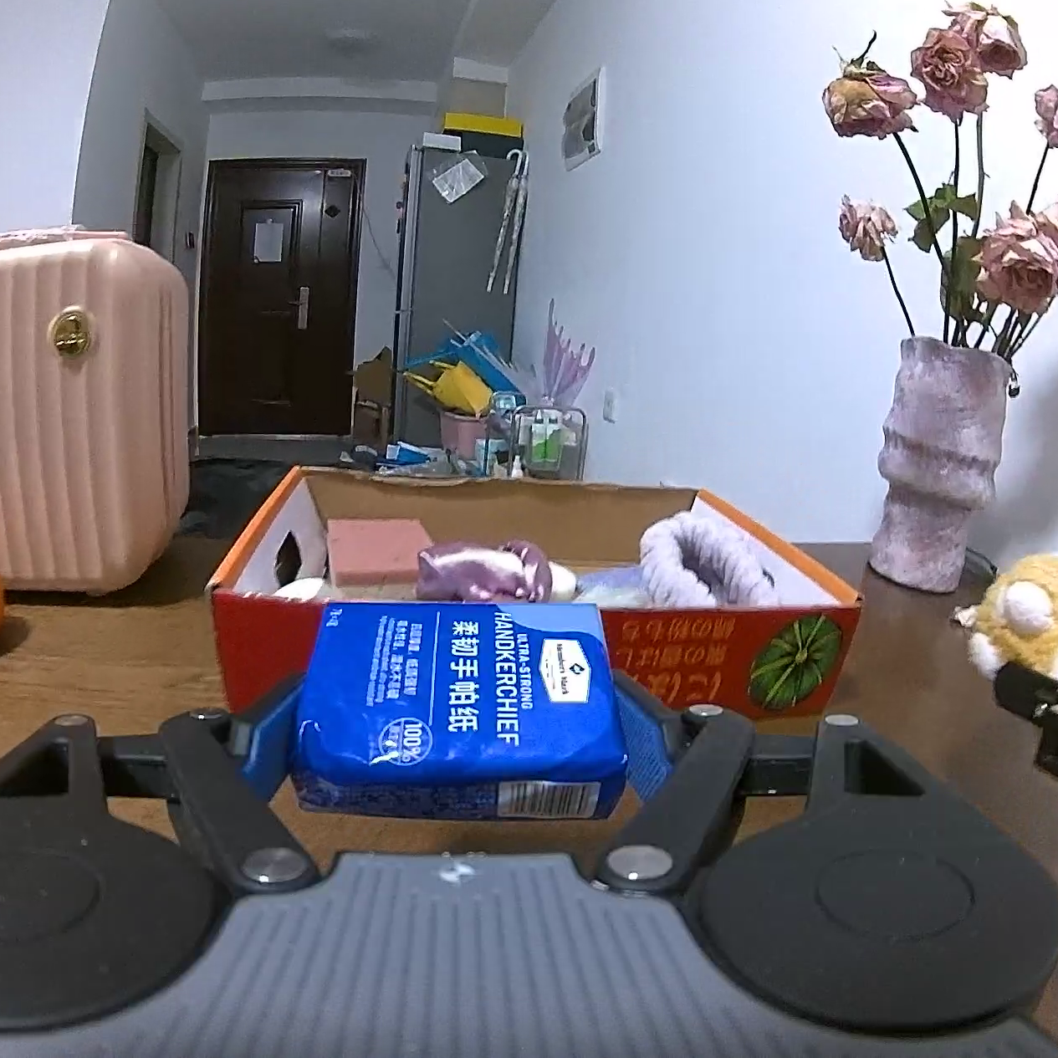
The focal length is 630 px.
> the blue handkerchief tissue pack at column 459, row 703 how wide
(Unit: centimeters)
Around 6.7 centimeters, I'd say.
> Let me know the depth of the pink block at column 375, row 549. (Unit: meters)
It's 0.420 meters away.
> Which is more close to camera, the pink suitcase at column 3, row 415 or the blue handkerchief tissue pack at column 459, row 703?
That would be the blue handkerchief tissue pack.
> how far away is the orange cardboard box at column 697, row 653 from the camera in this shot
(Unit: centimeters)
Estimated at 27.9 centimeters.
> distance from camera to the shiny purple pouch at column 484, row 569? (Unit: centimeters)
About 32.0 centimeters.
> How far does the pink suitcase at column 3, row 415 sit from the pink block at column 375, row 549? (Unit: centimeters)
About 26.7 centimeters apart.
